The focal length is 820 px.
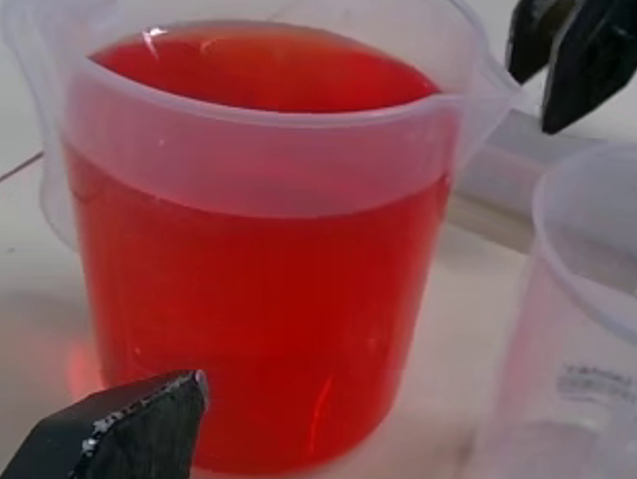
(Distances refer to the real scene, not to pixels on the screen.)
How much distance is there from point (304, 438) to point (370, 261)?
0.054 m

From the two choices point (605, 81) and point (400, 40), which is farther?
point (605, 81)

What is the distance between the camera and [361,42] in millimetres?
208

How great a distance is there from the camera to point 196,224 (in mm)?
159

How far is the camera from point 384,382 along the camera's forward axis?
208 mm

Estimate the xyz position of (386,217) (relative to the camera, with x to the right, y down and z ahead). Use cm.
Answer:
(1.4, -0.4, 16.5)

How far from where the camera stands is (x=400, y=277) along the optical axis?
18.4 cm

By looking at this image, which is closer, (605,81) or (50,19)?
(50,19)

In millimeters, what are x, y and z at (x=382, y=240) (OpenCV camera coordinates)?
(13, 0, 169)

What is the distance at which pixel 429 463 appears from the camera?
0.695ft

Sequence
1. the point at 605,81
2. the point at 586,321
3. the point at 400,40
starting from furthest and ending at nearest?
the point at 605,81, the point at 400,40, the point at 586,321

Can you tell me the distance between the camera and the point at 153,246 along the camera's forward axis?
0.543 feet

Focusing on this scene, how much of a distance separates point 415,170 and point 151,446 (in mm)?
94

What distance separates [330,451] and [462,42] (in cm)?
10.5

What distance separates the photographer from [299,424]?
0.193m

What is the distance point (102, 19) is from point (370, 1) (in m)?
0.062

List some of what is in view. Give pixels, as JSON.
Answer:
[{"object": "small clear cup", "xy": [627, 401]}]

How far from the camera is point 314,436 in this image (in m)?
0.198
